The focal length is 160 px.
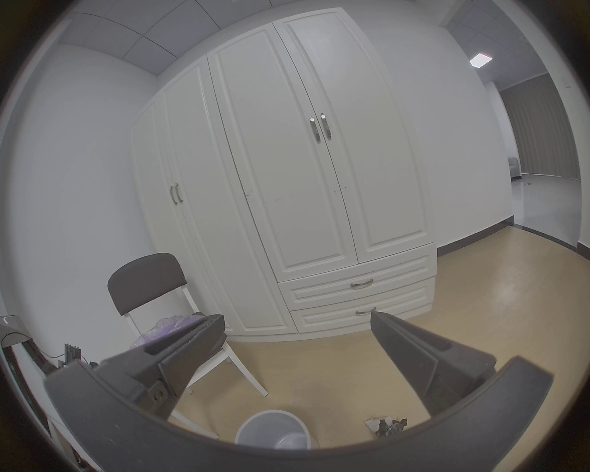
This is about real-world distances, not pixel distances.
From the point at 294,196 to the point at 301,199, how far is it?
32 mm

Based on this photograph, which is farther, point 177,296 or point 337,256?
point 177,296

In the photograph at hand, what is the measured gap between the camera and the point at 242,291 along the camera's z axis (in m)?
0.83

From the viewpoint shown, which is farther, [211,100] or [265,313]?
[265,313]

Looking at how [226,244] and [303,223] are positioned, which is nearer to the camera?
[303,223]

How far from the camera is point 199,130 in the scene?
0.62 metres

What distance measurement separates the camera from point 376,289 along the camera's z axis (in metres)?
0.70

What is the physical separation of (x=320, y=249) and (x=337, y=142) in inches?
17.98

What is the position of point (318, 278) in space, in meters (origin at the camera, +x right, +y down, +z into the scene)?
(0.113, 0.197, 0.731)

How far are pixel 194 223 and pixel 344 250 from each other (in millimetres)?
765

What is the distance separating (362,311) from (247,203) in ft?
2.56

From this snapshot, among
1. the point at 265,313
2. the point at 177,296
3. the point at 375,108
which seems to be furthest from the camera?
the point at 177,296

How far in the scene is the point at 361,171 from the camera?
1.915 ft

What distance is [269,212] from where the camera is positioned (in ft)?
2.25

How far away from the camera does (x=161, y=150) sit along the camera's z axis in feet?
2.23

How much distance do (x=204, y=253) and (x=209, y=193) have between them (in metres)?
0.33

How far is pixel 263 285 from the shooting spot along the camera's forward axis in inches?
31.33

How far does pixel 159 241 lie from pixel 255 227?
28.38 inches

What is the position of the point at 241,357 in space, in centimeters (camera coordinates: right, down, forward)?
(-33.8, 77.6, 84.2)

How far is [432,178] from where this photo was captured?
3.186ft

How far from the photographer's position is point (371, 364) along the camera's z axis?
58.0 centimetres

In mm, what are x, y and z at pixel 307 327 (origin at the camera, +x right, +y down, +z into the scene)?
(71, 518, 834)

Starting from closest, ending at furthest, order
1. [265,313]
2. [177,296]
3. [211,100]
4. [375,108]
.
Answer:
1. [375,108]
2. [211,100]
3. [265,313]
4. [177,296]
